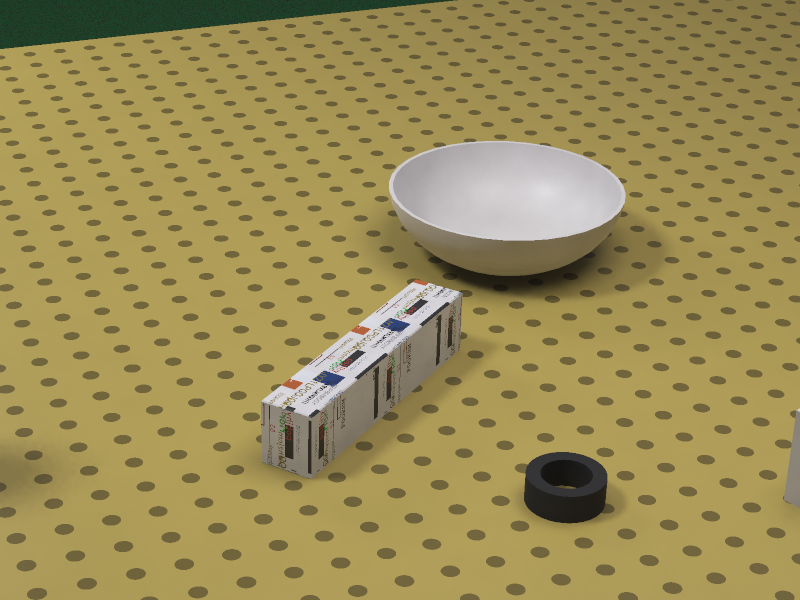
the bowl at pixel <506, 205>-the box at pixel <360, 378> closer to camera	The box.
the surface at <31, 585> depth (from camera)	1.11 meters.
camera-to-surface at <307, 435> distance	1.20 meters.
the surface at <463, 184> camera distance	1.55 meters.
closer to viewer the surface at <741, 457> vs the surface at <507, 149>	The surface at <741, 457>.
